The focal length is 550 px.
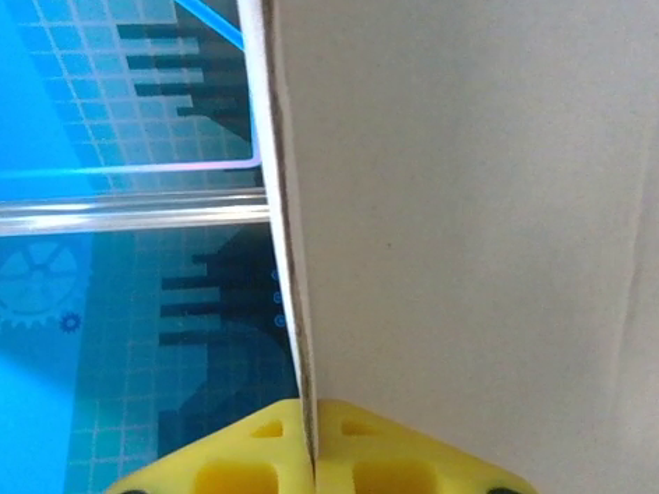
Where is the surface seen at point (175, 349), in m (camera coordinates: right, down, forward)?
(-0.213, 0.142, 0.751)

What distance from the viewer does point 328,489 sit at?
0.065m

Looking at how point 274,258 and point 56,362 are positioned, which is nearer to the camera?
point 56,362

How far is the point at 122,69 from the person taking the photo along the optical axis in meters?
0.629

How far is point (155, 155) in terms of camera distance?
762mm

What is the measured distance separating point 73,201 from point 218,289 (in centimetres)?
26.5

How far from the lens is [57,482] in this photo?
0.657m

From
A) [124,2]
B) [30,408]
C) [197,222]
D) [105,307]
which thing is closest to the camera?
[124,2]

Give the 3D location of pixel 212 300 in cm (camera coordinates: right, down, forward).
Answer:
(-17.0, 7.8, 79.1)

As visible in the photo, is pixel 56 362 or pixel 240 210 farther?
pixel 240 210

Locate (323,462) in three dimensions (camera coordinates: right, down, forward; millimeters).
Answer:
(-1, 28, 71)

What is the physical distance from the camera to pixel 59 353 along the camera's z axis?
735 millimetres

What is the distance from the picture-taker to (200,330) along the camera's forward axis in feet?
2.518

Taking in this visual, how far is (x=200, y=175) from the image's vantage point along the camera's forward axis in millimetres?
812

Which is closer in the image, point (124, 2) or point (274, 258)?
point (124, 2)

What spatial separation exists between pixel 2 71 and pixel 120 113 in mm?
139

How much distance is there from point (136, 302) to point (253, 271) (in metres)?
0.175

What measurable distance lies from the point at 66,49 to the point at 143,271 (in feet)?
1.095

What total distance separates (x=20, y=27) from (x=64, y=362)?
1.401 ft

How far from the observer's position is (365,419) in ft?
0.274

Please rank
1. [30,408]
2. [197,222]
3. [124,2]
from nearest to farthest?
1. [124,2]
2. [30,408]
3. [197,222]

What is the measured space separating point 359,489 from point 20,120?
0.751 m

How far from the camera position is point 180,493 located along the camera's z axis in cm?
6.4
